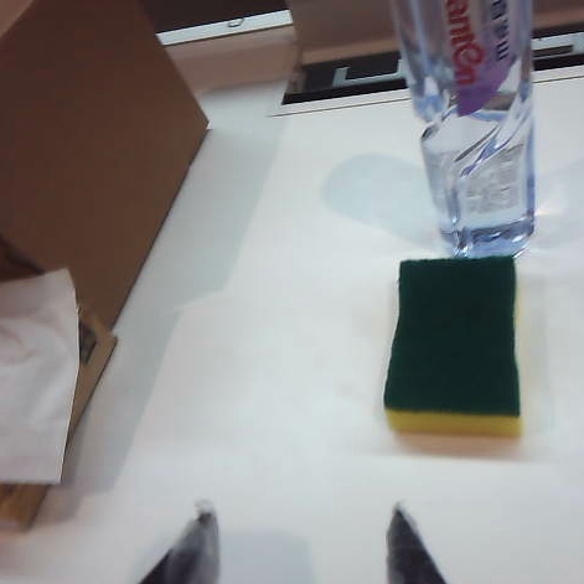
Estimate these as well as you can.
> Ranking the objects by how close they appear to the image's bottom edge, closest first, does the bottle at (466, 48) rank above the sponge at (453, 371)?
No
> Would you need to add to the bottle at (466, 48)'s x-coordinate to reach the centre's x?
No
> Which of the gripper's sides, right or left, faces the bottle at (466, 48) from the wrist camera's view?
Right
